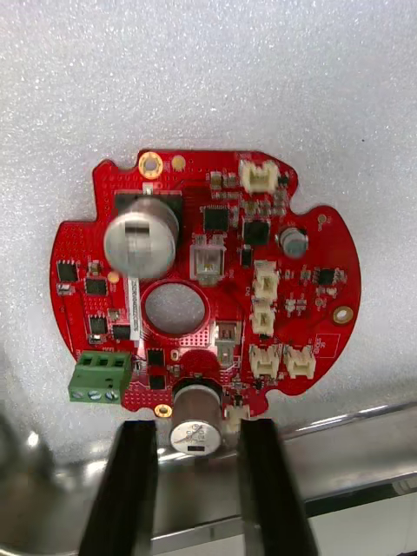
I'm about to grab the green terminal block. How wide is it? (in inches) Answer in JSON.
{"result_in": 0.7}

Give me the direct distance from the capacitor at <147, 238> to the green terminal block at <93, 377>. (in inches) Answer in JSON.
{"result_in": 2.0}

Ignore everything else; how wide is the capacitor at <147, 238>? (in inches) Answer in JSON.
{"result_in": 0.6}

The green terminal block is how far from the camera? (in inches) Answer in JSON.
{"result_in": 4.0}

